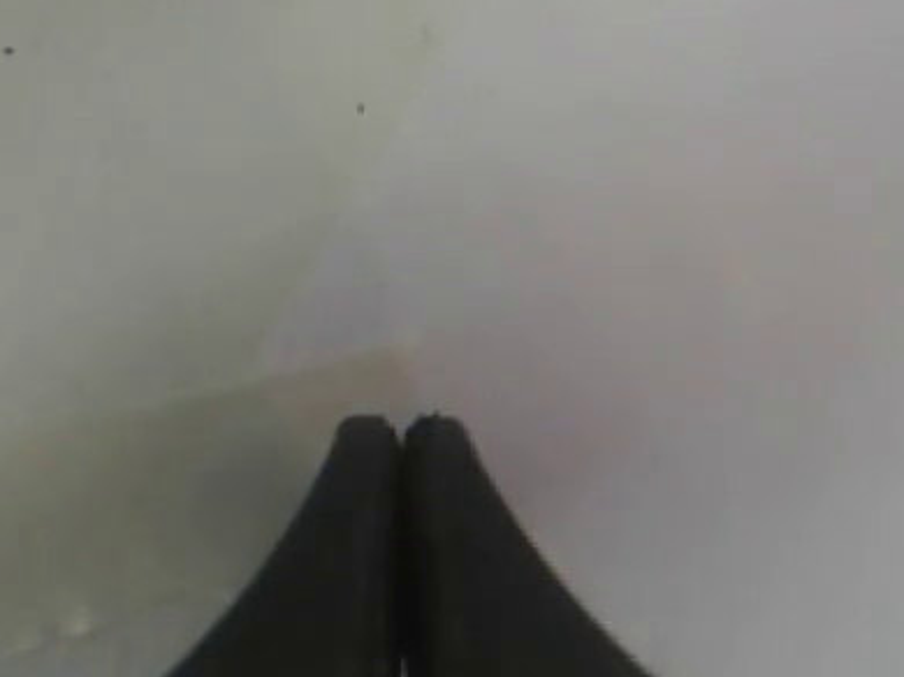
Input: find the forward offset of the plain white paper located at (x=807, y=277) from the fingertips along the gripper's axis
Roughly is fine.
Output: 3 centimetres
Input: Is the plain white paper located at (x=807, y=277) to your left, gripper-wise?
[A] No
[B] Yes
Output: [A]
